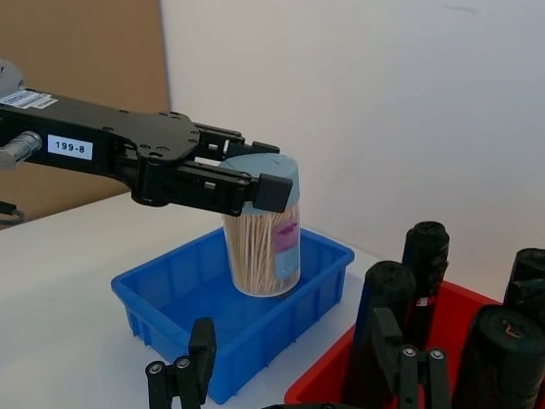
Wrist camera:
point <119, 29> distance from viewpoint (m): 0.719
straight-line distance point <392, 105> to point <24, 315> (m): 0.543
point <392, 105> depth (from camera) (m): 0.510
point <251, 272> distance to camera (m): 0.238
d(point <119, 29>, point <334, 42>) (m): 0.424
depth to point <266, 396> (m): 0.379
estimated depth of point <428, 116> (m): 0.481
